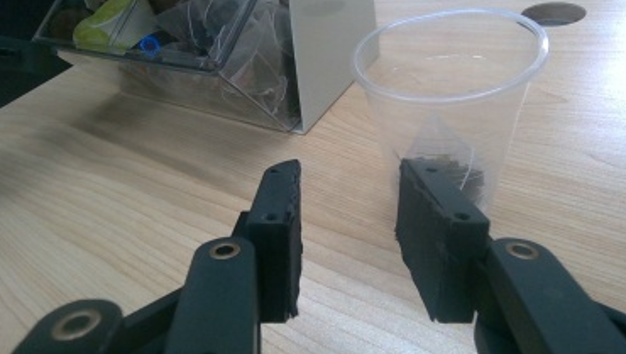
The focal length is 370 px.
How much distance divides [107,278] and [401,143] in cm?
18.7

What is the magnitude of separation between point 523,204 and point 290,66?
0.166 metres

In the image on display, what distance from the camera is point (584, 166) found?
196 mm

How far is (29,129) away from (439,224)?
457 mm

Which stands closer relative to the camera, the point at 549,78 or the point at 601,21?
the point at 549,78

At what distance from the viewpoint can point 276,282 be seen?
7.9cm

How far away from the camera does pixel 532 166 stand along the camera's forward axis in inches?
8.03

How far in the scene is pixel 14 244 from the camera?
0.259 metres

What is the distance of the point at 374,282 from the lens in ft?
0.582

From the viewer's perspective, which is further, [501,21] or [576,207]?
[576,207]

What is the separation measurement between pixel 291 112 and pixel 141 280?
0.145 meters

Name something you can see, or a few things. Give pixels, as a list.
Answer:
- dark tea bag (447,165)
- clear plastic cup (452,85)

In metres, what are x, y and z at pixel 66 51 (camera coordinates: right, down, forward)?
(-0.204, -0.104, 0.304)

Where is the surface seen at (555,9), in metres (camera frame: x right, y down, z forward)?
(0.220, -0.152, 0.323)

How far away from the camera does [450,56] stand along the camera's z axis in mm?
170

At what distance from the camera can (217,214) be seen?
0.234m

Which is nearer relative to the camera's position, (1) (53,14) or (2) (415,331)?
(2) (415,331)

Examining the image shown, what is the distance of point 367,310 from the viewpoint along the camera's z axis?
0.551 ft
